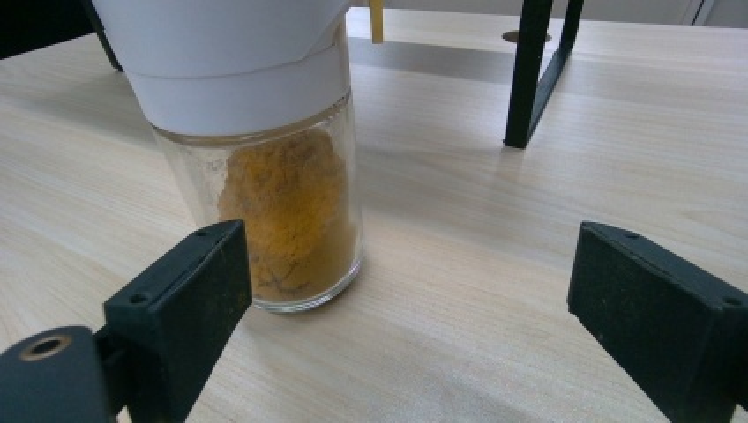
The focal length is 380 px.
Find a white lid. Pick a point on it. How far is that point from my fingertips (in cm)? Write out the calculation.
Where the fingertips would meet: pixel (403, 241), depth ≈ 11.2 cm
White lid: pixel (235, 64), depth ≈ 8.2 cm
Forward = object depth − fingertip depth = 8.2 − 11.2 = -3.0 cm
Right of the fingertips ≈ -3.9 cm
Down from the fingertips ≈ -4.0 cm
Straight-line distance = √(forward² + right² + down²) = √((-3.0)² + (-3.9)² + (-4.0)²) = 6.3 cm
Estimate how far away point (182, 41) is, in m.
0.078
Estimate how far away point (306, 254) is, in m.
0.122
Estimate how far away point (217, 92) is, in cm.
8.5
